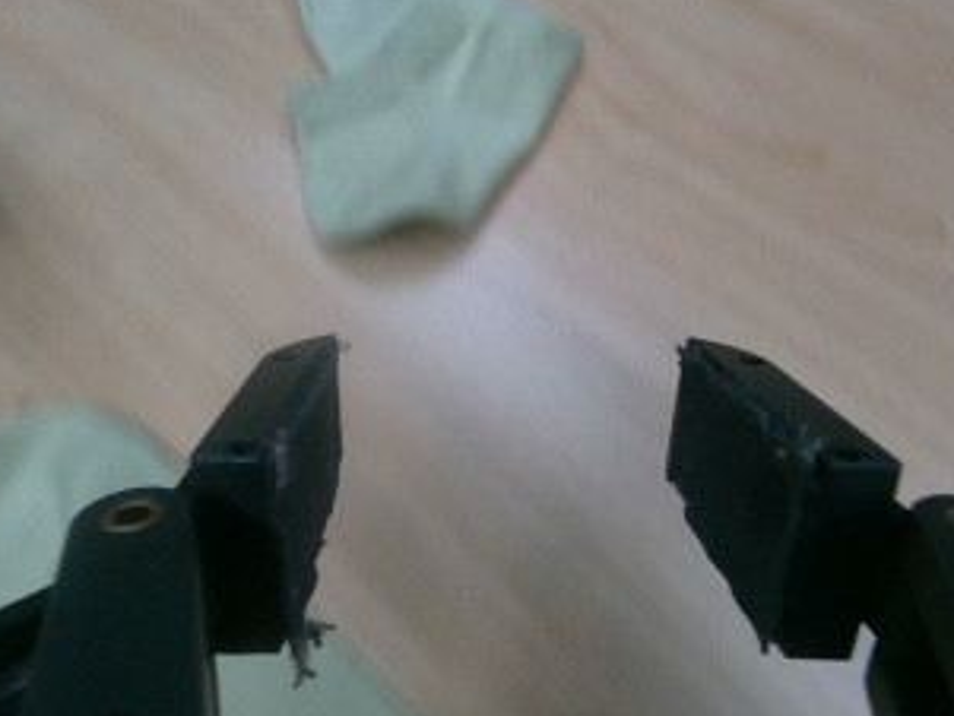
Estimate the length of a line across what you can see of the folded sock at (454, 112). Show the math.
True size ≈ 9.0 cm
Edges: (290, 112), (556, 112)
Size in pixels = 556 - 290 = 266 px
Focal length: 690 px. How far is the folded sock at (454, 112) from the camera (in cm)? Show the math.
Distance from the camera = focal length × true size / size in pixels = 690 × 9.0 / 266 = 23.3 cm
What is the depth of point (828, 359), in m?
0.19
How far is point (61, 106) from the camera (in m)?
0.24
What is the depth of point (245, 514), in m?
0.07
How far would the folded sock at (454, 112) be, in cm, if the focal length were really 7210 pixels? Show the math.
Distance from the camera = focal length × true size / size in pixels = 7210 × 9.0 / 266 = 243.9 cm
